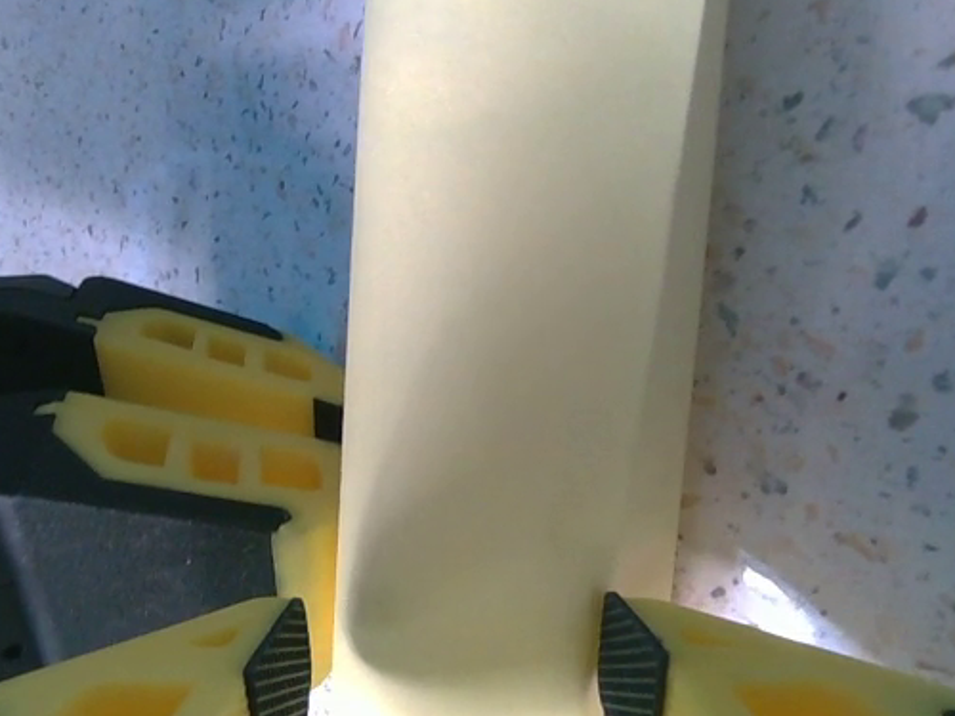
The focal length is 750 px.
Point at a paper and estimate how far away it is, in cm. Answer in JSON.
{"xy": [528, 273], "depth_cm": 8.5}
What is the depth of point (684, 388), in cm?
9.9
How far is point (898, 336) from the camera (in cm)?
8.6
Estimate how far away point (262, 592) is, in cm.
10.4
